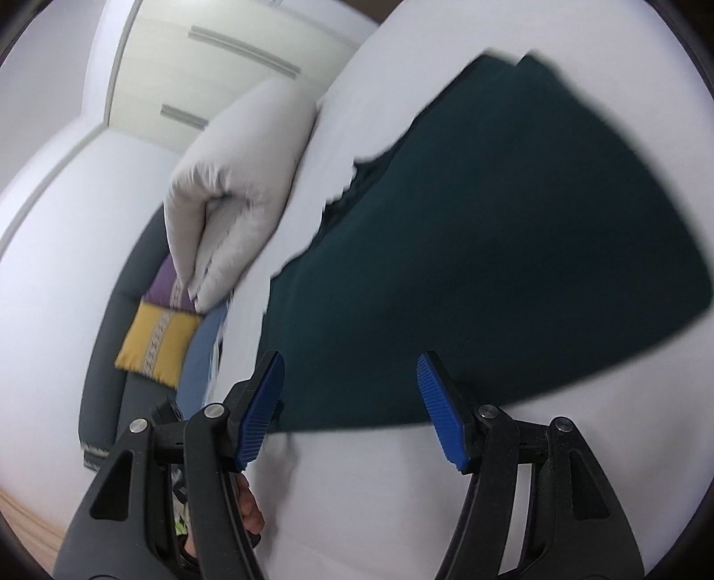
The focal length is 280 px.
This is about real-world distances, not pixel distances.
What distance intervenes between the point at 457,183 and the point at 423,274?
0.081 m

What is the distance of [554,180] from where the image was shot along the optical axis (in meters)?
0.131

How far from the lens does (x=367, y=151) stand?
1.389ft

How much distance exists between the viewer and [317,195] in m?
0.562

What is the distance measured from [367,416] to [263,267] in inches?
23.98

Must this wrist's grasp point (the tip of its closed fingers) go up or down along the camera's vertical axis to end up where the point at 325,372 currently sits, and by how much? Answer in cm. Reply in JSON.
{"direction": "down", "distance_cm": 4.8}

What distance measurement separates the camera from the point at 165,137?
2109mm

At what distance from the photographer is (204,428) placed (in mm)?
66

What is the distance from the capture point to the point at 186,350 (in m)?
1.337

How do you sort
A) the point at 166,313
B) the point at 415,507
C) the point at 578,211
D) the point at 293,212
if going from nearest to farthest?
the point at 578,211
the point at 415,507
the point at 293,212
the point at 166,313

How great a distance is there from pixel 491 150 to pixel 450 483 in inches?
9.60

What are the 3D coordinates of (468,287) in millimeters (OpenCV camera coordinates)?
(78, -2, 176)

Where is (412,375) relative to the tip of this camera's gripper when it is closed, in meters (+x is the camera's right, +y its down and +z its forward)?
(0.044, 0.026, 0.067)

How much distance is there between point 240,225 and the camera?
28.92 inches

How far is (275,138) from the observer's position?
0.696 m

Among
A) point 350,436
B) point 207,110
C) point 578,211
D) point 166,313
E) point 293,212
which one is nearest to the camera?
point 578,211

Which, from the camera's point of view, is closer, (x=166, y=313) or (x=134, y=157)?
(x=166, y=313)

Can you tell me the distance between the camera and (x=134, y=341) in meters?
1.254

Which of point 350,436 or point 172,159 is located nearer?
point 350,436

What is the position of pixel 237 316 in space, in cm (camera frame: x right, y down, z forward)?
(-38.4, 8.4, 88.3)

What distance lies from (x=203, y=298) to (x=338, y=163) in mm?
847

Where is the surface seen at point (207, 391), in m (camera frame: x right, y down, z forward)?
(-0.566, 0.396, 0.942)

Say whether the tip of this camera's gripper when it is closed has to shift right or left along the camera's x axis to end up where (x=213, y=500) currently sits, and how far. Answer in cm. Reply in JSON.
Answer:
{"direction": "left", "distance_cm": 3.1}

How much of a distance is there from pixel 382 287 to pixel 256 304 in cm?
53.3

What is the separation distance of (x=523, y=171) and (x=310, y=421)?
1.012 ft

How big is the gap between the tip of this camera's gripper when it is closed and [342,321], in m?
0.151
